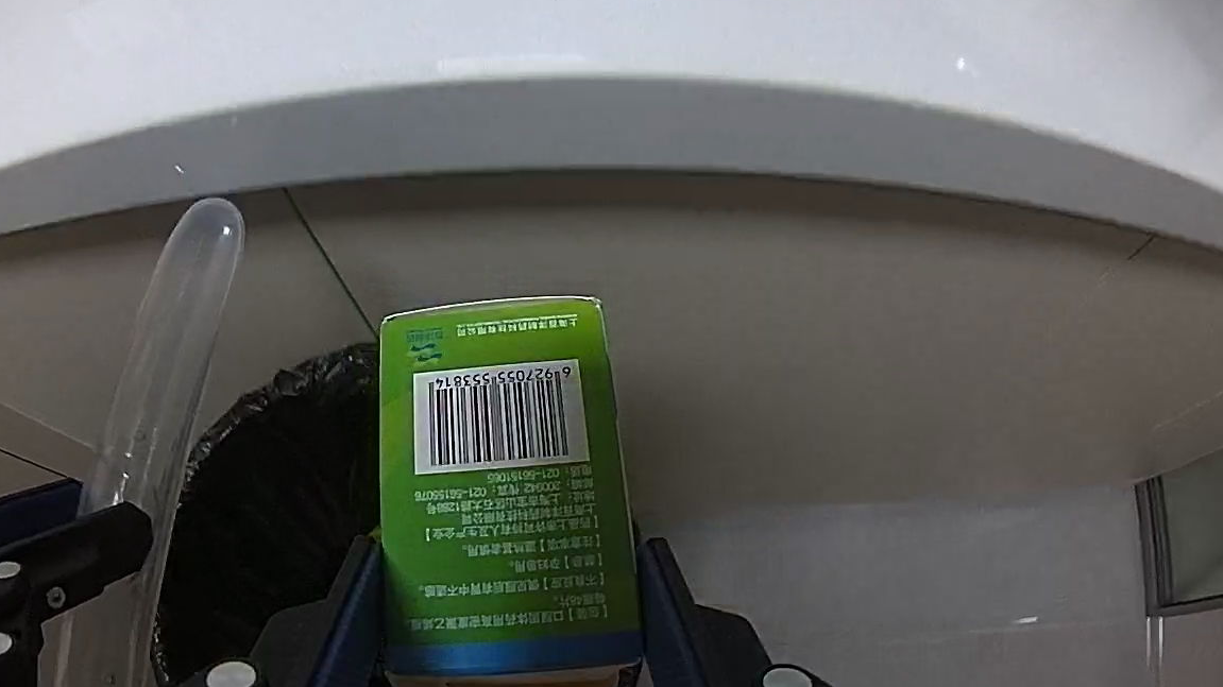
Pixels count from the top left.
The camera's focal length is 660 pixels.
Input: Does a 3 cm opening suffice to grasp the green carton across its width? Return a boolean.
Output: False
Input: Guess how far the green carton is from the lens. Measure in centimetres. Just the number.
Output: 11.9
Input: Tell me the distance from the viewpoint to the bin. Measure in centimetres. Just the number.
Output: 38.6
